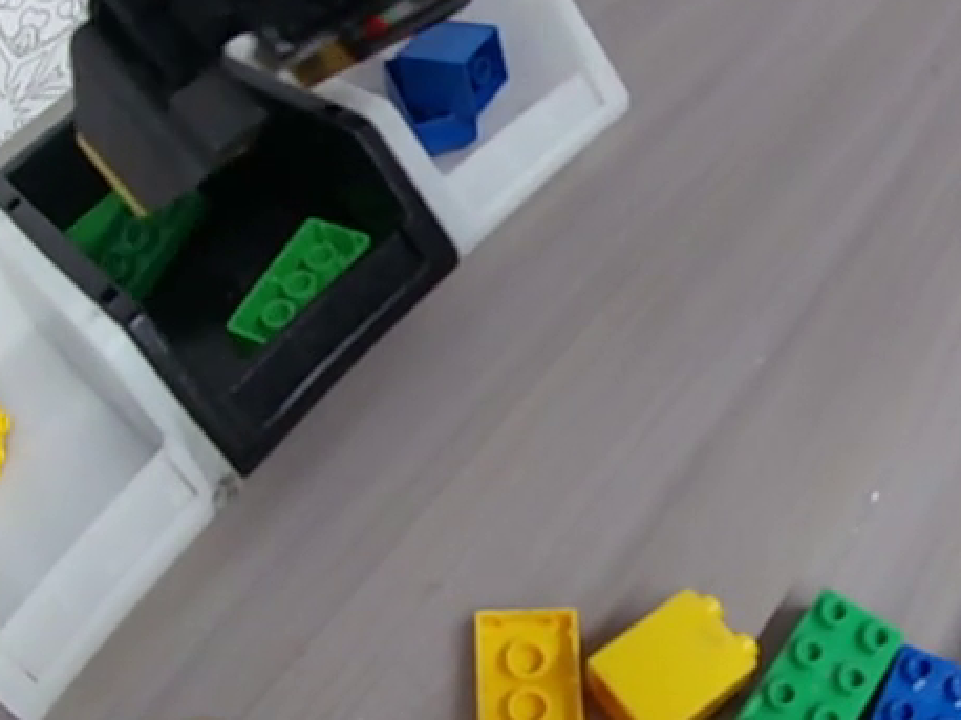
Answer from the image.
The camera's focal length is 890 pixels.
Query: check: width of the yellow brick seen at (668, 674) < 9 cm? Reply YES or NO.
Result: YES
